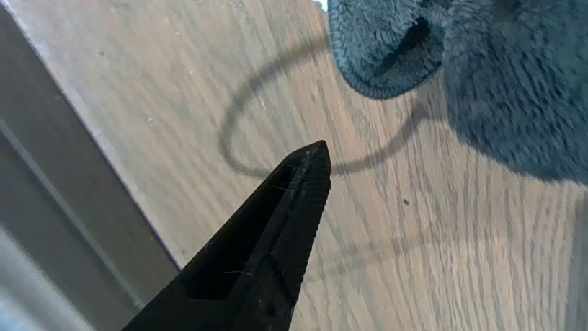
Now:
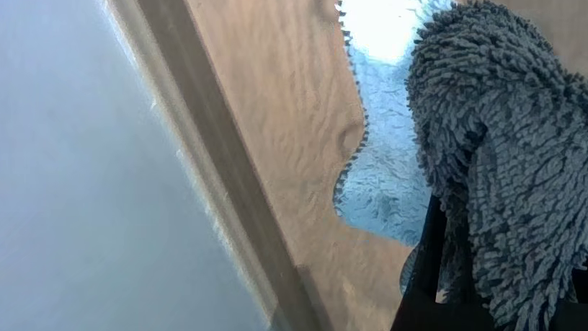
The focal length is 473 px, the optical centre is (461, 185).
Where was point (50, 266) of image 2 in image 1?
out of view
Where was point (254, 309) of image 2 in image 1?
out of view
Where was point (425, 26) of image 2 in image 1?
out of view
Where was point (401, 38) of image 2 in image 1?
out of view
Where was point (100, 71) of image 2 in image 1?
out of view
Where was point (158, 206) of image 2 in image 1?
out of view
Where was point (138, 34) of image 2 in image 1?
out of view
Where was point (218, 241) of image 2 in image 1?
out of view
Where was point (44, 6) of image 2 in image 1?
out of view
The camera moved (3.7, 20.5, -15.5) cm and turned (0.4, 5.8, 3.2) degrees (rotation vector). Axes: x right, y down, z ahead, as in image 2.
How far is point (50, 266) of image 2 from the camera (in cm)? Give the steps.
Match in image 1: out of view, so can't triangulate
Estimated depth: about 30.0 cm
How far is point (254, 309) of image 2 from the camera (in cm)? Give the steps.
Match in image 1: out of view, so can't triangulate
Estimated depth: about 53.6 cm
